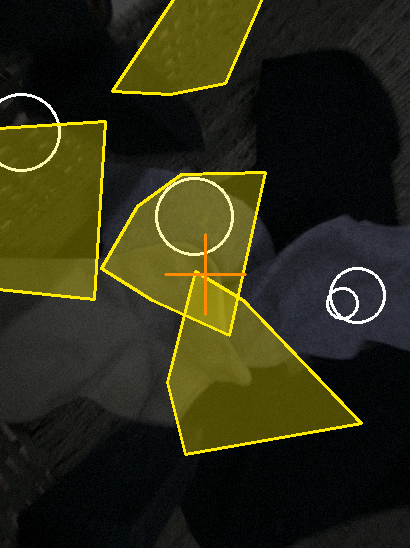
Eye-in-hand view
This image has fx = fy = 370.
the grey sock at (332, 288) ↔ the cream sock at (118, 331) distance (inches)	3.9
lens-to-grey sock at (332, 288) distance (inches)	6.5
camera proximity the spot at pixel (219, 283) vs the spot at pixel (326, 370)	spot at pixel (219, 283)
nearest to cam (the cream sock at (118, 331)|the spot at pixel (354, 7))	cream sock at (118, 331)
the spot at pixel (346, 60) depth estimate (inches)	7.5
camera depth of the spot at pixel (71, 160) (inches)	7.4
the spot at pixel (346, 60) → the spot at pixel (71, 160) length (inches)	6.0
